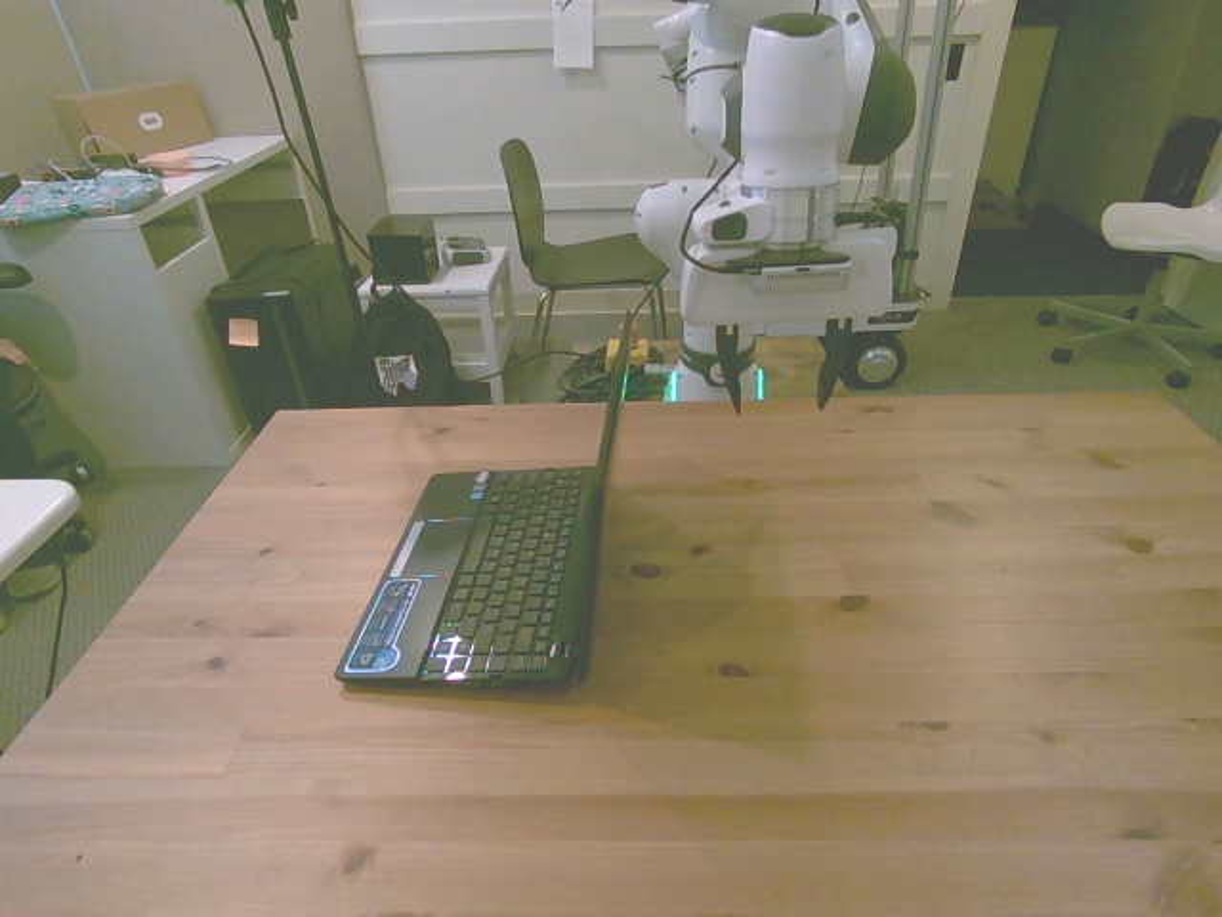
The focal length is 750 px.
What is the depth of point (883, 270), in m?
0.69
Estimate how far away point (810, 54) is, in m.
0.58
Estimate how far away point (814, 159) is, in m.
0.62
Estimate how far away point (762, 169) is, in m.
0.64
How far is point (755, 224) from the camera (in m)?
0.65
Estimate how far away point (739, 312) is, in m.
0.70
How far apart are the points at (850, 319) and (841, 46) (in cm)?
23.3
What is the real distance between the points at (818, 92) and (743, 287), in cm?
17.0
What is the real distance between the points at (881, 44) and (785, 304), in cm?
26.0
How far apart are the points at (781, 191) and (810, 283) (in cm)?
9.4
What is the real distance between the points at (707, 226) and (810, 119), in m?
0.12
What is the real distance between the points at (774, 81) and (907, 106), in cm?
16.2
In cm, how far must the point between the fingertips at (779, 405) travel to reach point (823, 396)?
4.4
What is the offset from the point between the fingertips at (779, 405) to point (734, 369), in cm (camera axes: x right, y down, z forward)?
-5.2, -3.4, -3.0
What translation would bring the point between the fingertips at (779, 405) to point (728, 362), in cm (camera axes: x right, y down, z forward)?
-5.8, -4.1, -3.3
